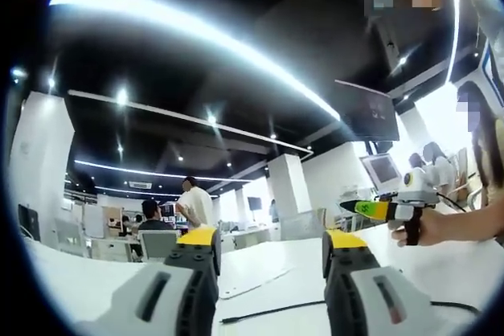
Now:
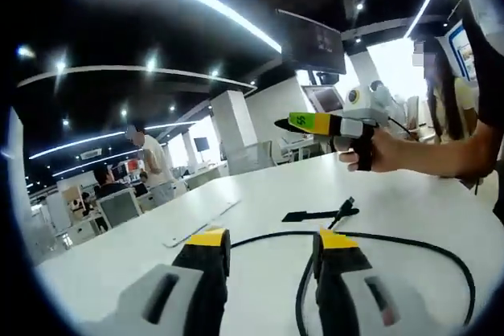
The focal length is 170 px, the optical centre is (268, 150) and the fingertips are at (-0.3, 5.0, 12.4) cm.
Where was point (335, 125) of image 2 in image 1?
[391, 211]
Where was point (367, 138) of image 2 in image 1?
[416, 218]
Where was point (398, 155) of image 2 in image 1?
[442, 228]
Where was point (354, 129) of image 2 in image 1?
[407, 213]
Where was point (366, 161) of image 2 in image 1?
[414, 237]
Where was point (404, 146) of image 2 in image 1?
[449, 219]
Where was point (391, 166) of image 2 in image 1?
[436, 239]
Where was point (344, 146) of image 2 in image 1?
[396, 225]
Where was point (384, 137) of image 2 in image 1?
[431, 215]
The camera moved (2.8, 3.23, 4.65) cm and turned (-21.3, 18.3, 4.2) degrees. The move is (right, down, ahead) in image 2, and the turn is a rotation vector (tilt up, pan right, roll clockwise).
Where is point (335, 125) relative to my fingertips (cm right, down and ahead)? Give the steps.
Match in image 1: (391, 211)
Lens distortion: too large to triangulate
Depth by eye ≈ 20.8 cm
Right of the camera ≈ 8.7 cm
Down from the camera ≈ -3.2 cm
Offset = (right, down, depth) − fingertips = (8.7, -3.2, 20.8) − (-0.3, 5.0, 12.4) = (9.0, -8.2, 8.4) cm
Between the fingers? no
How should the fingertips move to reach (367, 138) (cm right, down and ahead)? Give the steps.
Match in image 1: (416, 218)
Lens distortion: too large to triangulate
Depth by eye ≈ 22.8 cm
Right of the camera ≈ 15.2 cm
Down from the camera ≈ -1.8 cm
Offset = (right, down, depth) − fingertips = (15.2, -1.8, 22.8) − (-0.3, 5.0, 12.4) = (15.5, -6.8, 10.4) cm
Between the fingers? no
